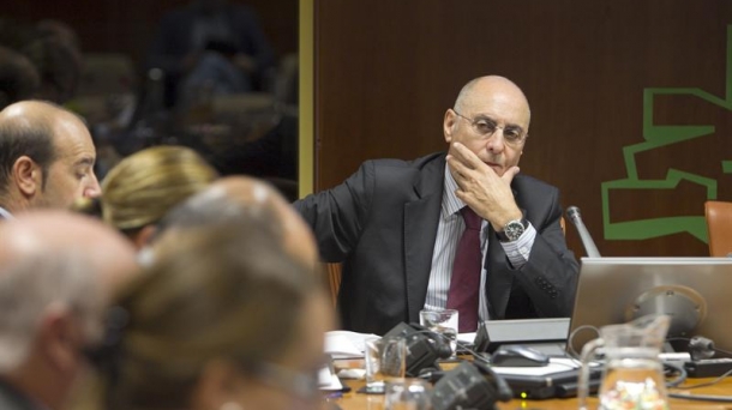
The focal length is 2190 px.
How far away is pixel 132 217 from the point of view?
3.61m

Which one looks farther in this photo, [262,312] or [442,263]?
[442,263]

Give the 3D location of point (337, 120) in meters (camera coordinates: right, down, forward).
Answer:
(-0.11, -0.34, 8.78)

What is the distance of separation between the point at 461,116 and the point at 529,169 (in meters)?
2.48

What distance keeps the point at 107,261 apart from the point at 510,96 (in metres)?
4.38

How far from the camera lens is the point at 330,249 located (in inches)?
253

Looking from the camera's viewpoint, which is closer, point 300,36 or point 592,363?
point 592,363

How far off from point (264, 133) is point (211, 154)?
0.26m

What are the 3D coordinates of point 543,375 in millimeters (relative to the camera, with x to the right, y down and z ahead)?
(367, 355, 4542)

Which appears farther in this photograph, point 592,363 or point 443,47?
point 443,47

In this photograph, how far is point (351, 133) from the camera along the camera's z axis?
880 centimetres

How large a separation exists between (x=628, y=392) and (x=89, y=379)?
1.82m

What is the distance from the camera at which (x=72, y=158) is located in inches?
212

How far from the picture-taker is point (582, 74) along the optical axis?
29.5 ft

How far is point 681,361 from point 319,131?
13.2ft

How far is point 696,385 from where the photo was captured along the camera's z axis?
475 cm

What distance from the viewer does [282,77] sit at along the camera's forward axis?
347 inches

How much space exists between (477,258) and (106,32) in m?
2.96

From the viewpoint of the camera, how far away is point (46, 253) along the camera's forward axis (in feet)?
7.40

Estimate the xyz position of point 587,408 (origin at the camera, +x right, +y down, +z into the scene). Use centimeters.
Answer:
(40, 37, 395)

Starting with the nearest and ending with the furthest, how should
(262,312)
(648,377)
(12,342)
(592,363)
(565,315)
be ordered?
(262,312)
(12,342)
(648,377)
(592,363)
(565,315)

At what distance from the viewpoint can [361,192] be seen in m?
6.47

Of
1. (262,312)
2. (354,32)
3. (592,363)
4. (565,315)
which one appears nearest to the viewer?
(262,312)
